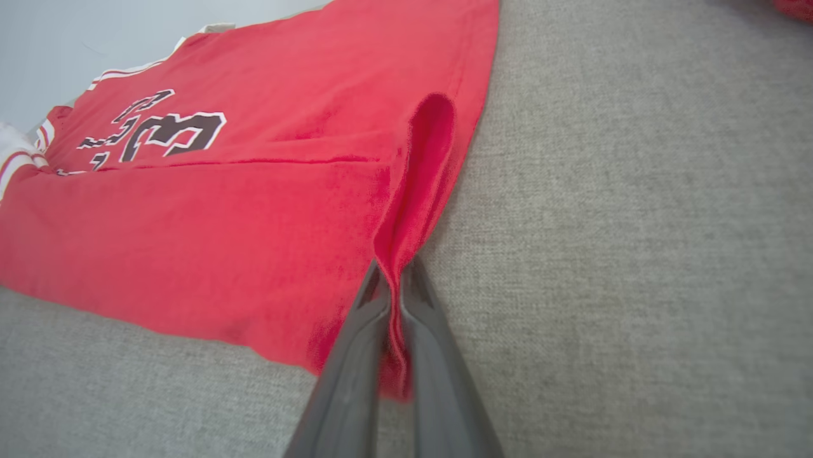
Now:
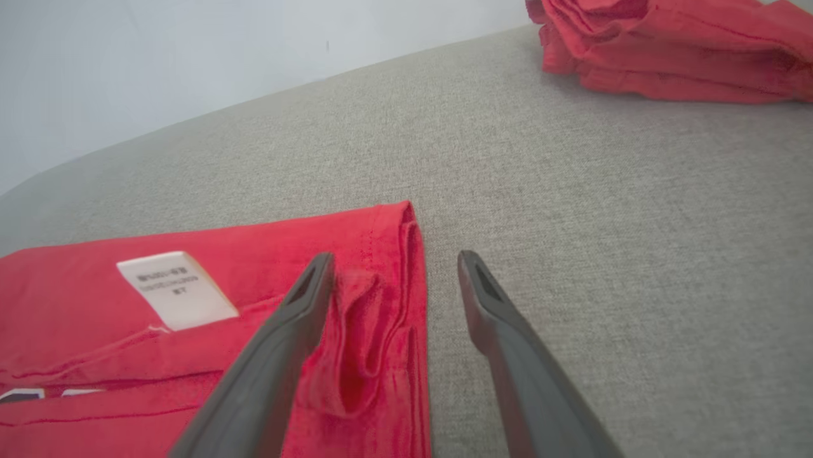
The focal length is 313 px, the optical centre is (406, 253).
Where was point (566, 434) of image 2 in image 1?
on the gripper
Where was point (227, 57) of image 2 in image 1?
out of view
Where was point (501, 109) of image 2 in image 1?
[646, 38]
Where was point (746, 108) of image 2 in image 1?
out of view
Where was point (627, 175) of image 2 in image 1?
out of view
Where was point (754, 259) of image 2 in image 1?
out of view
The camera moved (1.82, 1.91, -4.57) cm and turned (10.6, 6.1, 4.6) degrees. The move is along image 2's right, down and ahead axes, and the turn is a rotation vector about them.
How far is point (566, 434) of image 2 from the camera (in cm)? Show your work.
In image 1: it moves with the camera, so can't triangulate
Depth by eye ≈ 5.5 cm
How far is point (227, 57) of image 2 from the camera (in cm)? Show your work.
In image 1: out of view, so can't triangulate
Depth by eye ≈ 48.2 cm
